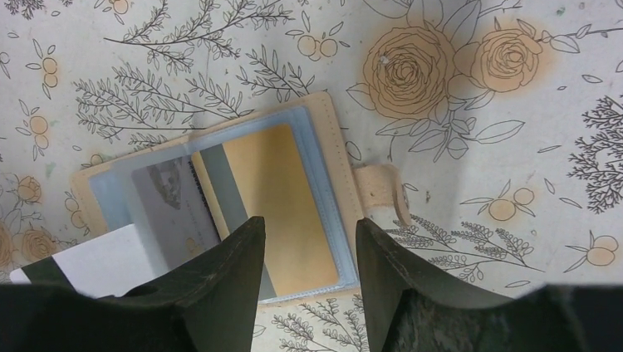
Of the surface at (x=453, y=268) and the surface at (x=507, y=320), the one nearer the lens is the surface at (x=507, y=320).
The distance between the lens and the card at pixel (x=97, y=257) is 5.4in.
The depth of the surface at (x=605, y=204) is 6.2in.
